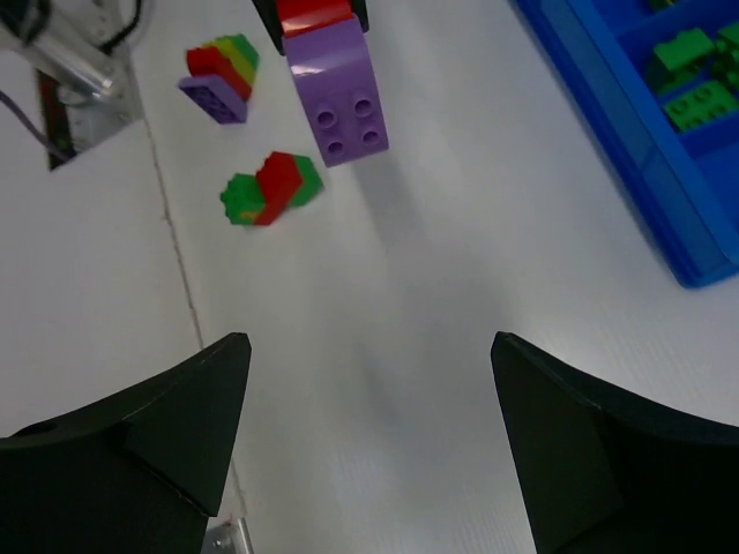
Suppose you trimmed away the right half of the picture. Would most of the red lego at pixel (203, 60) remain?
Yes.
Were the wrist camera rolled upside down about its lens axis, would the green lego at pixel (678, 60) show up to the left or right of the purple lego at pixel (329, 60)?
Left.
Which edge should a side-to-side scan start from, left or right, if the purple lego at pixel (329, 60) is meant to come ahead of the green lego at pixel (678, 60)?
Left.
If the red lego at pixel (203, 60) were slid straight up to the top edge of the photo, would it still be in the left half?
Yes.
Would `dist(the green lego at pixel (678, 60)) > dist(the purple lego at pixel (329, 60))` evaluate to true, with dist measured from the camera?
Yes.
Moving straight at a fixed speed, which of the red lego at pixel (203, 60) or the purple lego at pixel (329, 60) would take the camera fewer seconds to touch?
The purple lego.
